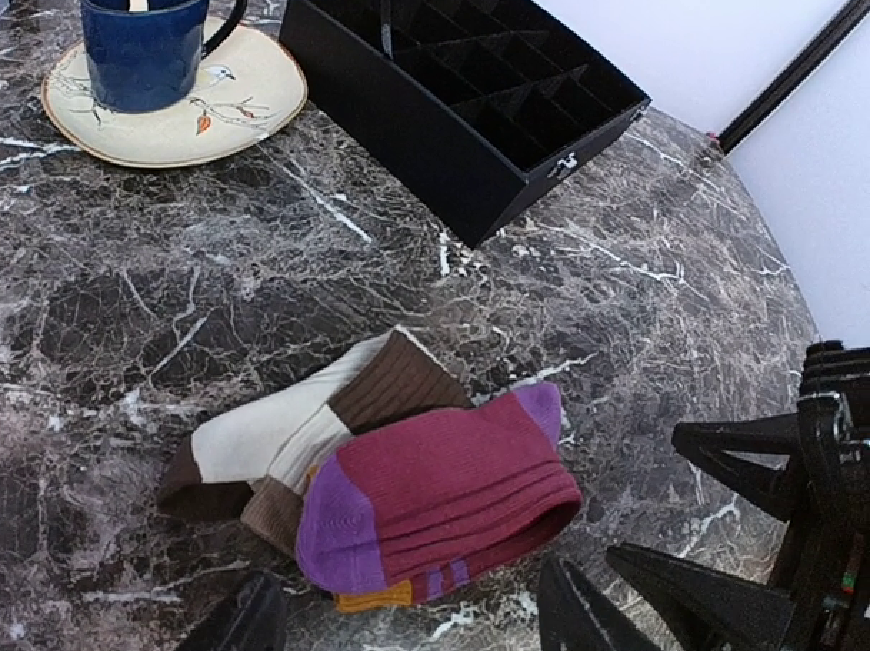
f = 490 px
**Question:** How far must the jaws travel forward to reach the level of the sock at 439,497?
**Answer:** Roughly 111mm ahead of the tips.

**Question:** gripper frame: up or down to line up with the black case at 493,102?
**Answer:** Move the gripper up.

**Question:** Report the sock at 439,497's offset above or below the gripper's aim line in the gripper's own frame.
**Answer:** Go 79mm down.

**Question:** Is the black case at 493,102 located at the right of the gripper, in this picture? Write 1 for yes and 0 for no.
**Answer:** 1

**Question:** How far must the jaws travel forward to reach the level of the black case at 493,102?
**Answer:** Looks like 358mm.

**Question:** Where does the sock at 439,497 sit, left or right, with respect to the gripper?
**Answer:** Right, no doubt.

